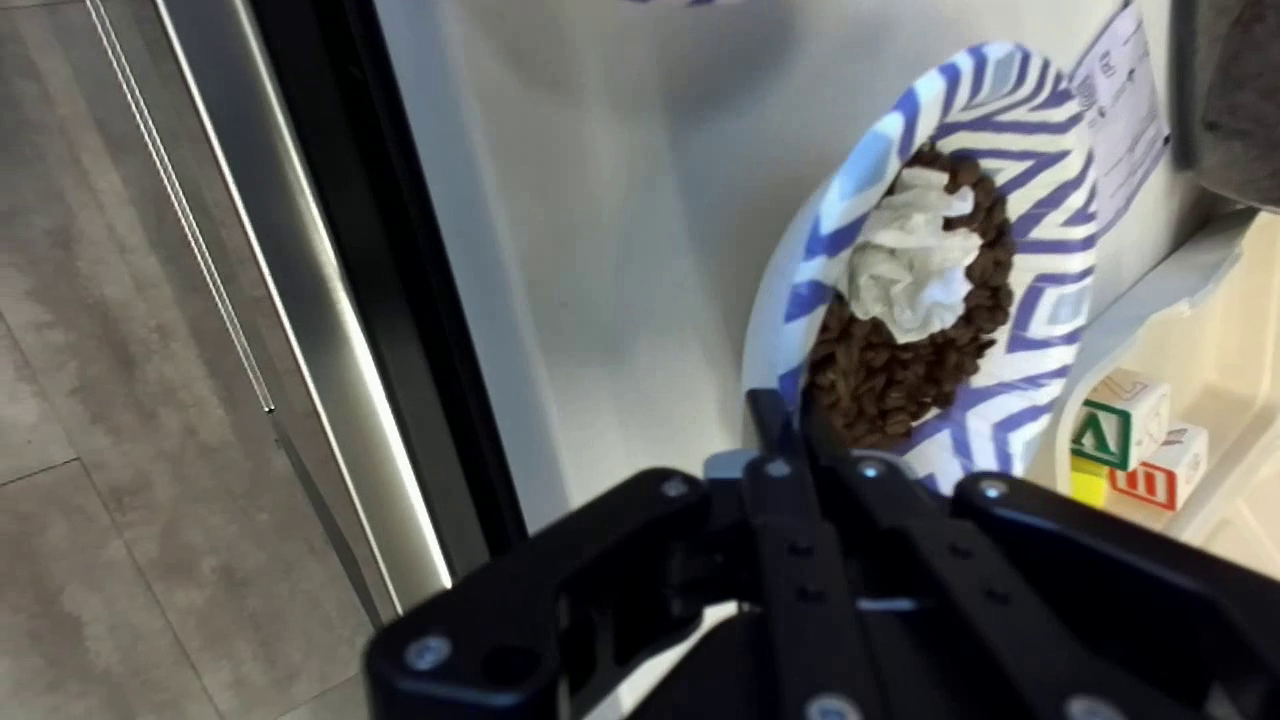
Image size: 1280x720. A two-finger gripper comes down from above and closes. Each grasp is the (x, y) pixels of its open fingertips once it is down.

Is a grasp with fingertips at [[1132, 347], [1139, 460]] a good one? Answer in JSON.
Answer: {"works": true}

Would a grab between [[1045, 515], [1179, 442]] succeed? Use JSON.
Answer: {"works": false, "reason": "slips"}

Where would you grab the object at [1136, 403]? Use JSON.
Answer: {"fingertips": [[1047, 473], [1184, 404]]}

